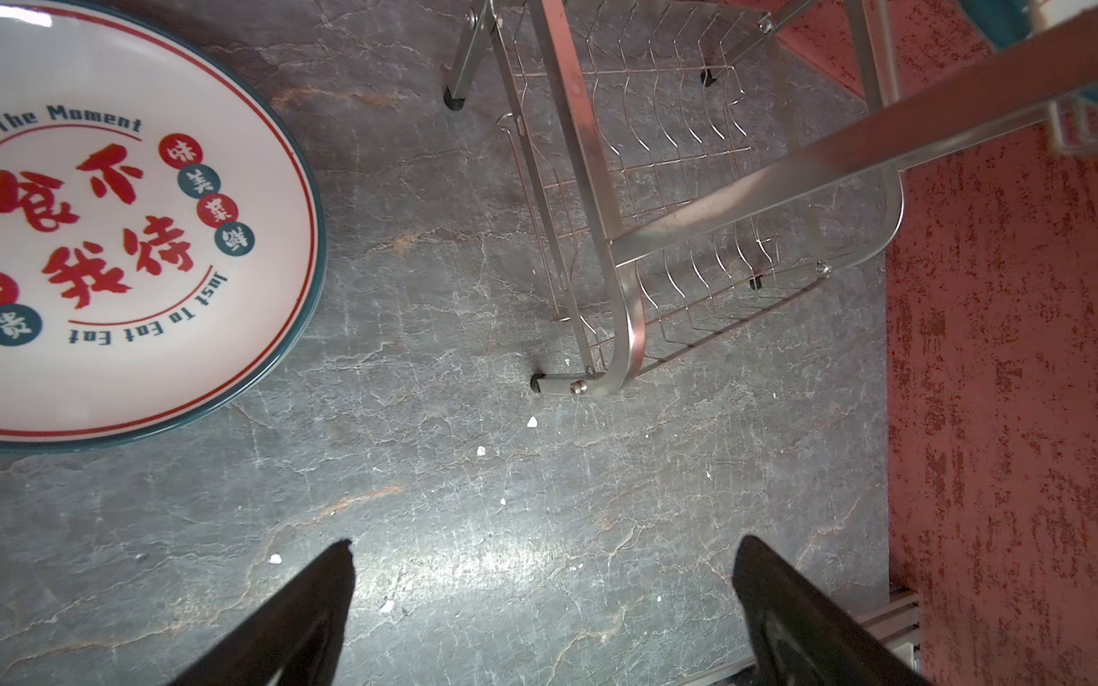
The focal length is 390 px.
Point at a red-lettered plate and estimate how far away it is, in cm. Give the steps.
Location: (118, 238)
Endpoints: (162, 34), (162, 427)
Apparent size = 427 − 34 = 393 px
Actual size ≈ 18.8 cm
Depth = focal length × actual size / apparent size = 390 × 18.8 / 393 = 18.7 cm
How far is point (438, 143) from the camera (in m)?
0.306
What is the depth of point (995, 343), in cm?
54.9
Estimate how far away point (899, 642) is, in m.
0.569
